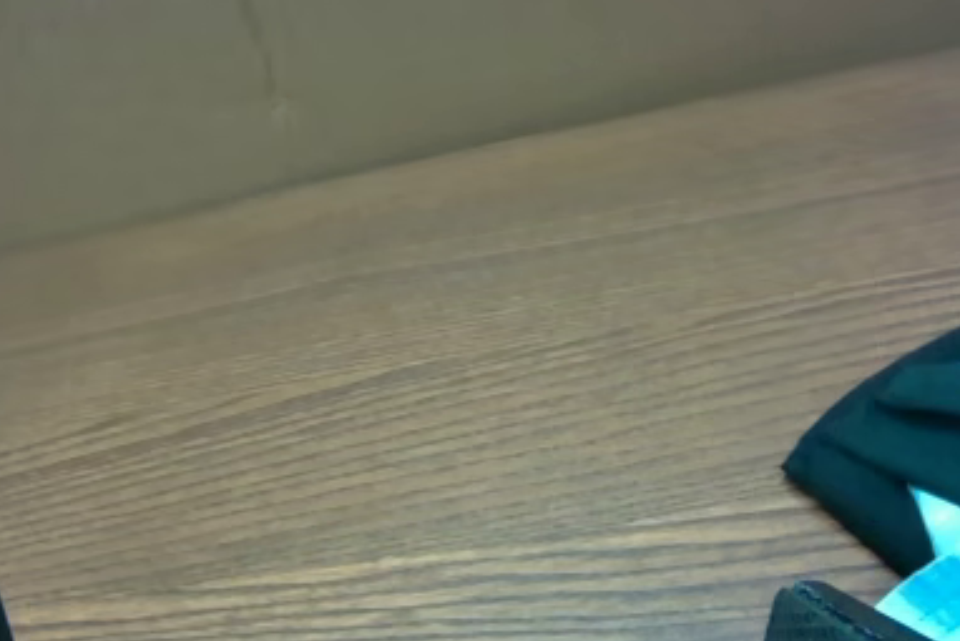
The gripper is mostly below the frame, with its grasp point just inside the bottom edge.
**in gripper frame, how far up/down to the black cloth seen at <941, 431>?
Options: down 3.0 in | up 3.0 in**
down 3.0 in

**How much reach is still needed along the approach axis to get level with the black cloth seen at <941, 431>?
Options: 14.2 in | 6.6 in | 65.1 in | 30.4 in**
6.6 in

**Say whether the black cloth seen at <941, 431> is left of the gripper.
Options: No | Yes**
No

